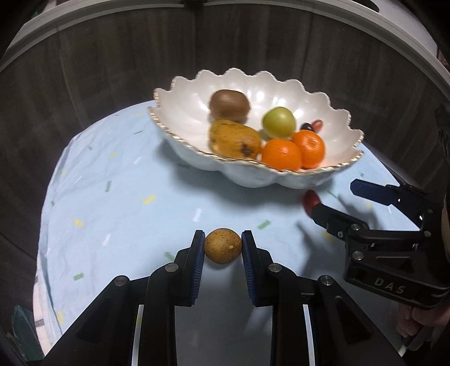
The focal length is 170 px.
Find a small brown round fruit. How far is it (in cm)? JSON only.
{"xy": [222, 243], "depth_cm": 10.3}
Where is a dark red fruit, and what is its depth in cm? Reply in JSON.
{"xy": [311, 198], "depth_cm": 16.4}
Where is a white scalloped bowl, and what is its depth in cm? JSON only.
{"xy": [182, 112], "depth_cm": 23.1}
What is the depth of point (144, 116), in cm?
28.1
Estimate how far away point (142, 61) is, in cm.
34.5
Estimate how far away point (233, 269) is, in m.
0.13
